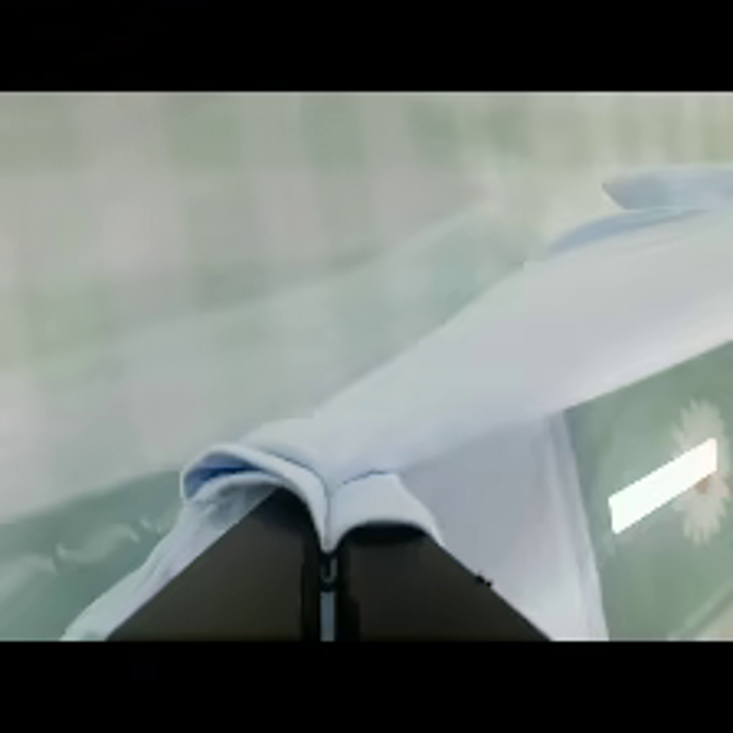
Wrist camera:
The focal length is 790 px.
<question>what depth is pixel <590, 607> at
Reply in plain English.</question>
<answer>Approximately 54.5 cm.</answer>
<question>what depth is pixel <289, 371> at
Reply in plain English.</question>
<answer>Approximately 37.2 cm.</answer>
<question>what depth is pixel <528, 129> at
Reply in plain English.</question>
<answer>Approximately 51.5 cm.</answer>
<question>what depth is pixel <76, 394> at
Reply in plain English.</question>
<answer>Approximately 30.1 cm.</answer>
